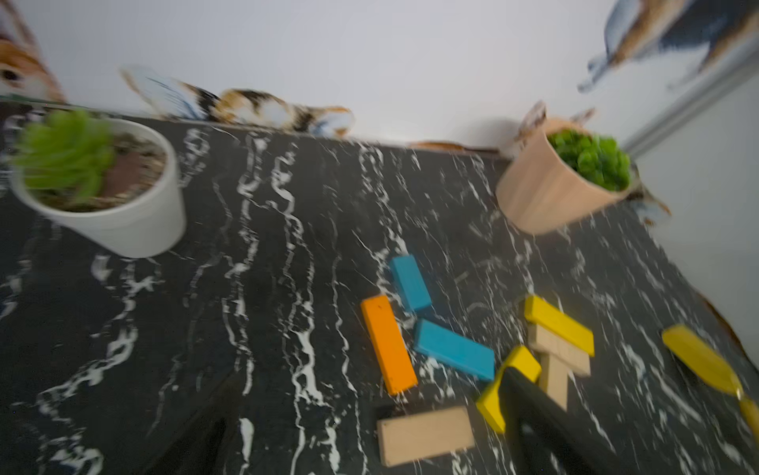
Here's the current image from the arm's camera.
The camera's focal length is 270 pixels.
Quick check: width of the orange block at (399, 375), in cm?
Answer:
3.1
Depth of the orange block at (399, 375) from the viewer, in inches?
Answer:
10.2
